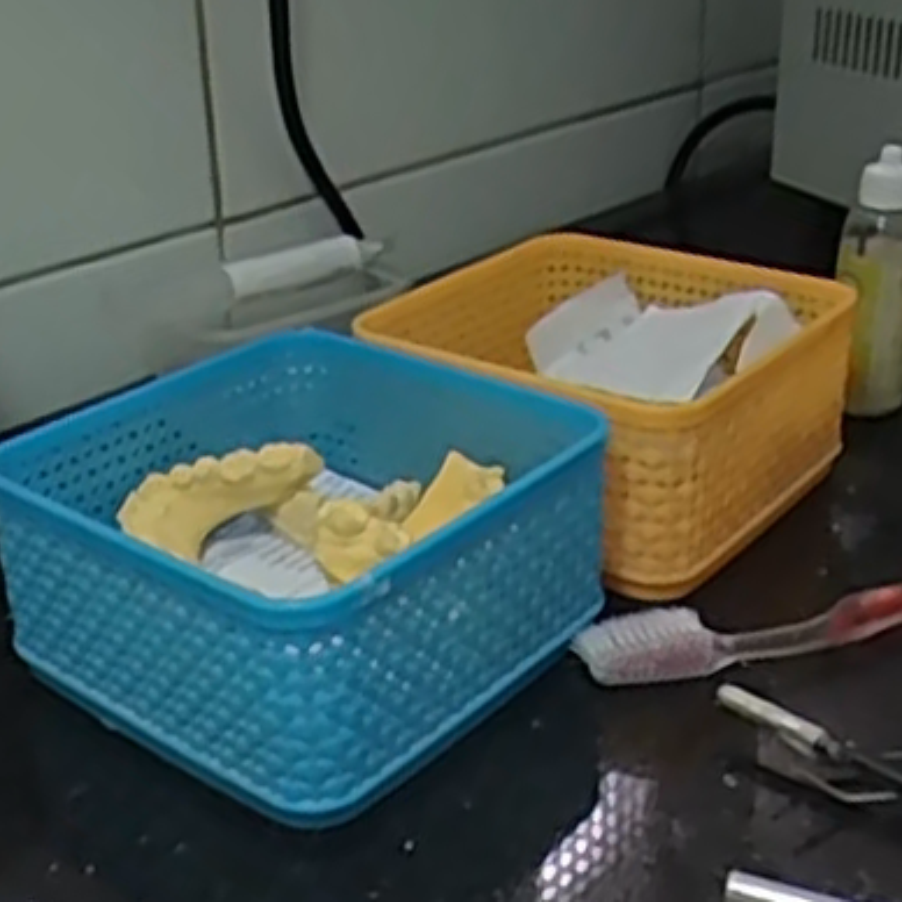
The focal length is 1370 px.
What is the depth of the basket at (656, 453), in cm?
46.8
